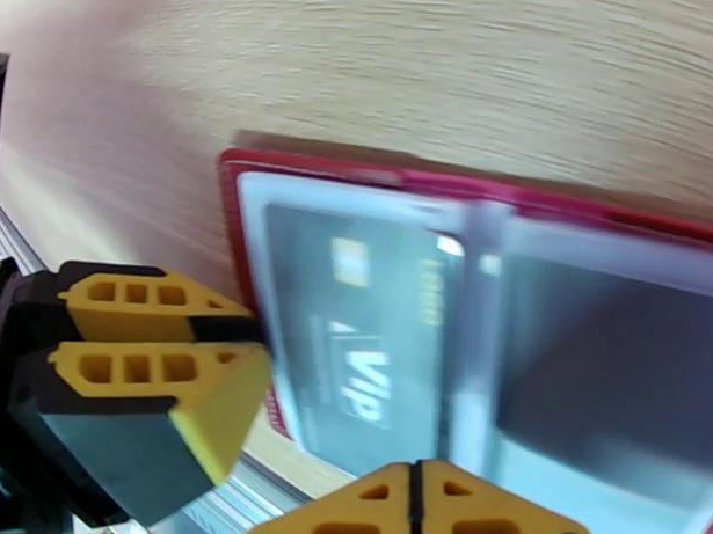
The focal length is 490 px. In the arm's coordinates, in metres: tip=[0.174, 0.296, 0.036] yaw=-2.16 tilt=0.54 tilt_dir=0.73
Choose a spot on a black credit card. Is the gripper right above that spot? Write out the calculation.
Black credit card: at (366, 286)
Spot straight below the gripper: (477, 409)
Offset right in the picture ≈ -0.030 m
Offset up in the picture ≈ 0.025 m
Picture right, in the arm's axes = (cos(yaw), sin(yaw)) = (cos(-2.16), sin(-2.16)) = (-0.556, -0.831)
Picture up, in the arm's axes = (-sin(yaw), cos(yaw)) = (0.831, -0.556)
Move = offset right · picture right + offset up · picture up = -0.030 · (-0.556, -0.831) + 0.025 · (0.831, -0.556) = (0.037, 0.011) m
New position = tip + move = (0.174, 0.296) + (0.037, 0.011) = (0.211, 0.307) m
Length of the move = √(0.037² + 0.011²) = 0.039 m
Lined up (within 0.02 m)? 0.039 ≥ 0.02, so no
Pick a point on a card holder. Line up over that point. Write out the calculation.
Card holder: at (633, 370)
Spot straight below the gripper: (477, 409)
Offset right in the picture ≈ 0.034 m
Offset up in the picture ≈ 0.021 m
Picture right, in the arm's axes = (cos(yaw), sin(yaw)) = (cos(-2.16), sin(-2.16)) = (-0.556, -0.831)
Picture up, in the arm's axes = (-sin(yaw), cos(yaw)) = (0.831, -0.556)
Move = offset right · picture right + offset up · picture up = 0.034 · (-0.556, -0.831) + 0.021 · (0.831, -0.556) = (-0.001, -0.040) m
New position = tip + move = (0.174, 0.296) + (-0.001, -0.040) = (0.173, 0.256) m
Length of the move = √((-0.001)² + (-0.040)²) = 0.040 m
Lined up before moving (within 0.02 m)? 0.040 ≥ 0.02, so no
